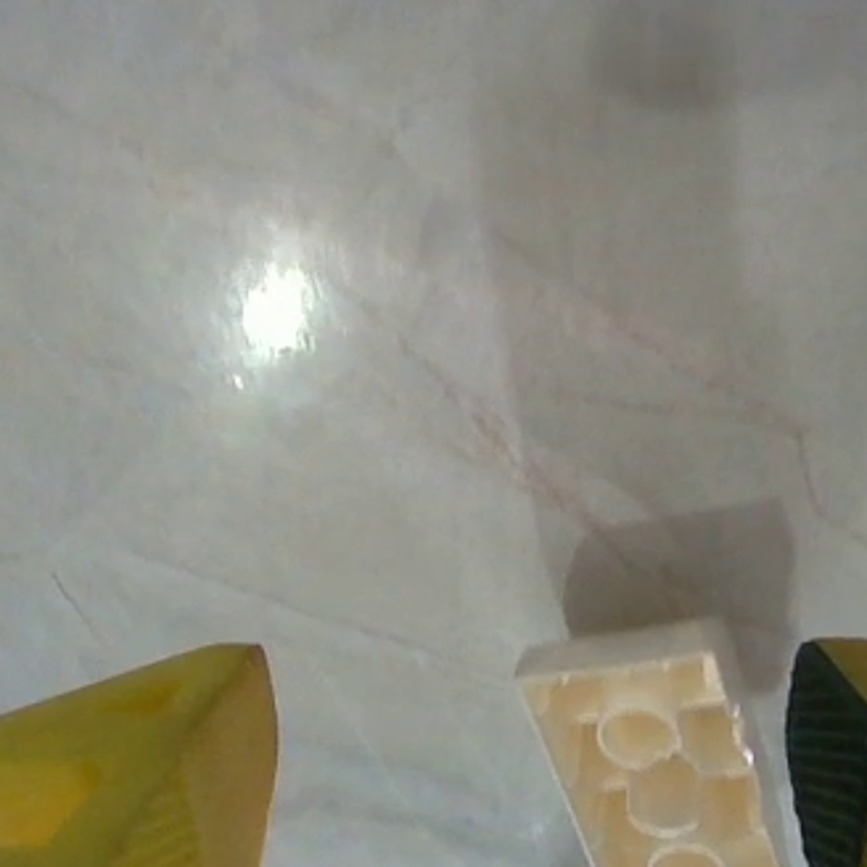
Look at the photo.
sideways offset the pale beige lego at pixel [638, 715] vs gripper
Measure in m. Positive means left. -0.018
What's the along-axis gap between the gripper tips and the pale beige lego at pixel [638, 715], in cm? 5.1
